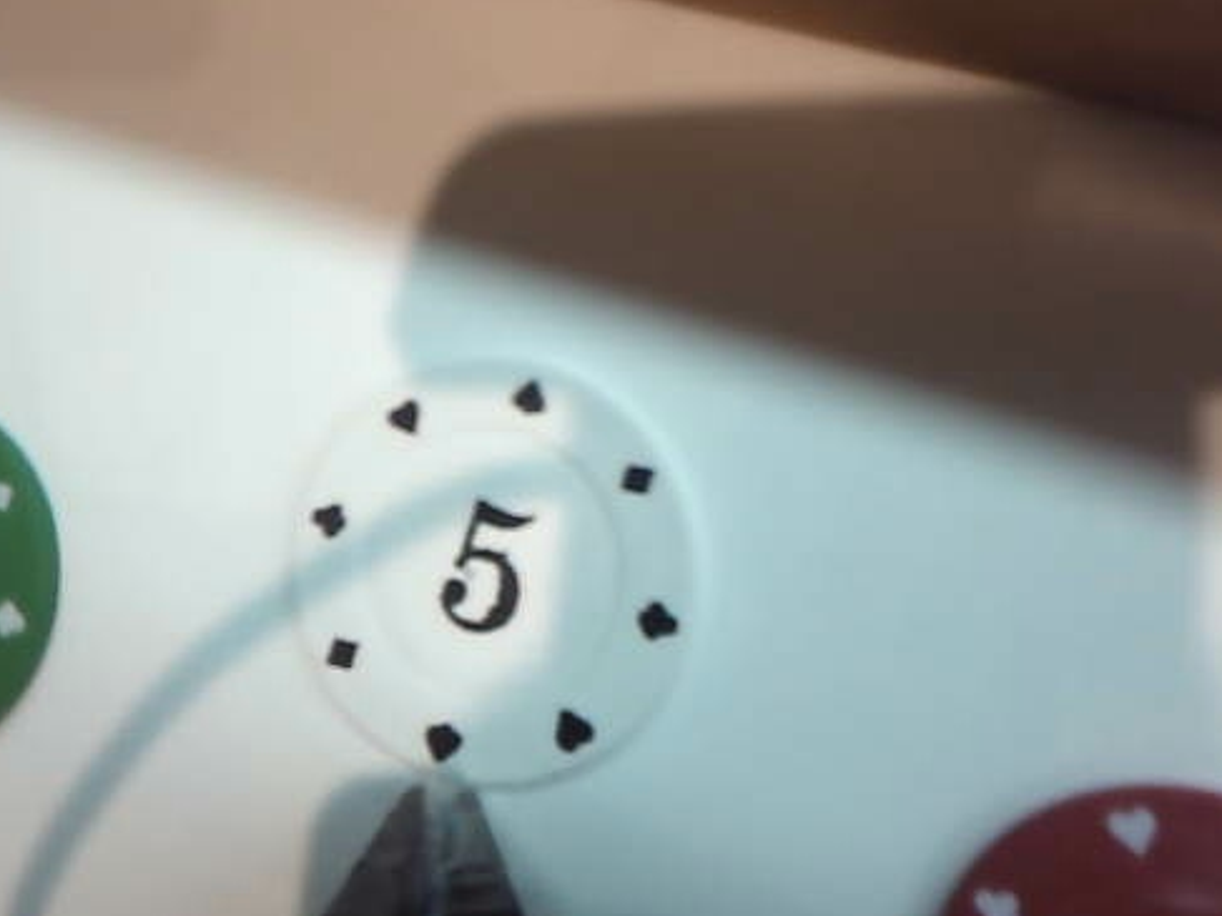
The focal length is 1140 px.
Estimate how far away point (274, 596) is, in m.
0.11
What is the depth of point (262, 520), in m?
0.11
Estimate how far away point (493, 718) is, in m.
0.10
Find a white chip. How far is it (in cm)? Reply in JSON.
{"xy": [495, 583], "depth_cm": 10.6}
